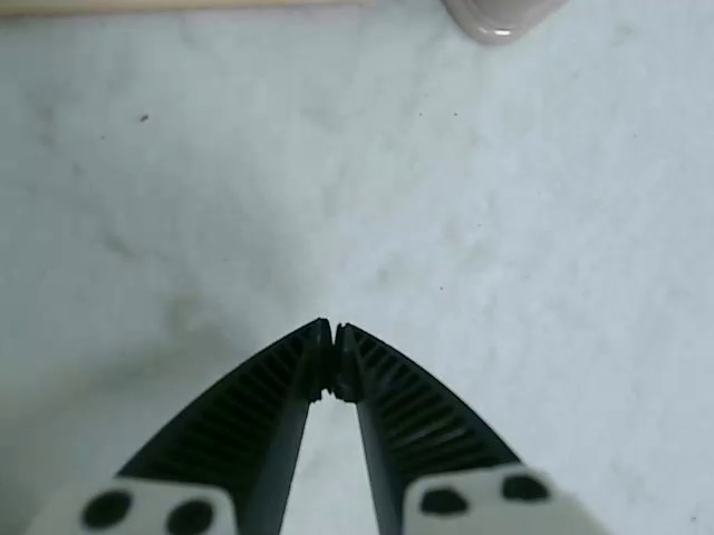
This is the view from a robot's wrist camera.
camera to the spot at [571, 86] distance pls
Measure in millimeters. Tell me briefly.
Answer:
Approximately 212 millimeters.
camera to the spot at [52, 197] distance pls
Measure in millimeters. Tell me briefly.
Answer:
Approximately 135 millimeters.
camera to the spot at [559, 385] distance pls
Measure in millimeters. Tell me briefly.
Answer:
Approximately 209 millimeters.
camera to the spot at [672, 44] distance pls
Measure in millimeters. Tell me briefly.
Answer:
Approximately 240 millimeters.
